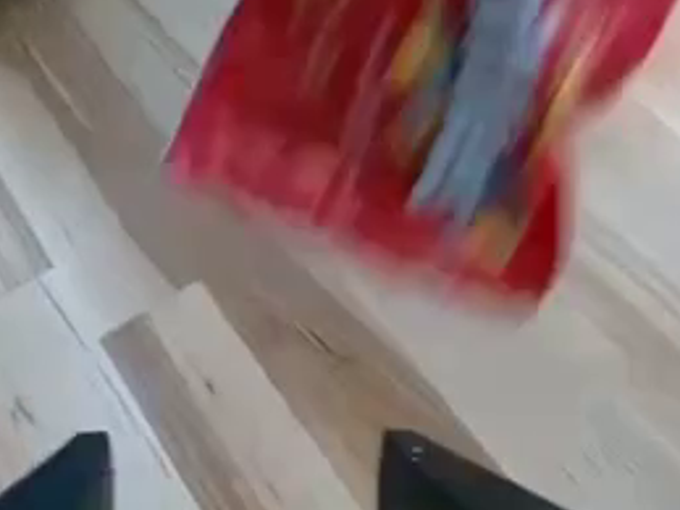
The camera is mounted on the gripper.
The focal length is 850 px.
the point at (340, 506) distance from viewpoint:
10.8 inches
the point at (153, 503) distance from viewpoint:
10.8 inches
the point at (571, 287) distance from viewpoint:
12.4 inches
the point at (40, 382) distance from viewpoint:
11.8 inches
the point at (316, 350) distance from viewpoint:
12.0 inches
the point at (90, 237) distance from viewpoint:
13.1 inches
